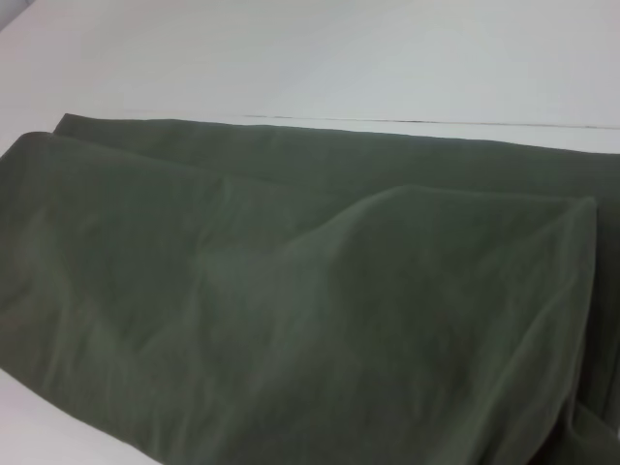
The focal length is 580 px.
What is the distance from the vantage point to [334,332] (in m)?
0.312

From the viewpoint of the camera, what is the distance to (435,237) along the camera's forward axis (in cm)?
33.4

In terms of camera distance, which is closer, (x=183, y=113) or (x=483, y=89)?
(x=483, y=89)

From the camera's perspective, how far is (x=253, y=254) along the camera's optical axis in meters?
0.381

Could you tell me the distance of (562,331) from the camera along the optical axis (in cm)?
27.3

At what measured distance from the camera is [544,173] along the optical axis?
1.113ft

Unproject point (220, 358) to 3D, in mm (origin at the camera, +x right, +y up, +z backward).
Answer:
(-53, -70, -330)

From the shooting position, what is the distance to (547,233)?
12.34 inches

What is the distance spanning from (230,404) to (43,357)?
0.153 m

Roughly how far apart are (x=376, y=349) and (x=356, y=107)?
0.221 m

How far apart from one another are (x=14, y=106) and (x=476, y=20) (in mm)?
517

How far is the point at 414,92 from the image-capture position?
44.1 cm

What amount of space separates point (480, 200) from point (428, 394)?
4.84 inches

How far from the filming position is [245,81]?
53.7 centimetres

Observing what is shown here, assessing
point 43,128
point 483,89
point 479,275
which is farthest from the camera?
point 43,128

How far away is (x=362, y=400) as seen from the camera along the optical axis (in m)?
0.282

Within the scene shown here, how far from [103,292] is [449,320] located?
0.786 feet

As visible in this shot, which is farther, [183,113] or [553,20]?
[183,113]

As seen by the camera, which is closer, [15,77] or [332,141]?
[332,141]

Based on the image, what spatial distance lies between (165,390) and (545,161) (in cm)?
25.5

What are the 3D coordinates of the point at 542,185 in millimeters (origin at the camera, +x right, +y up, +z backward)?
(128, 28, -335)

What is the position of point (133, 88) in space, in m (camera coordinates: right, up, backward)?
(-0.186, 0.149, -0.605)

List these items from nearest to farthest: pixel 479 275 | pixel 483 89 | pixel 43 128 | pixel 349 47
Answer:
pixel 479 275
pixel 483 89
pixel 349 47
pixel 43 128
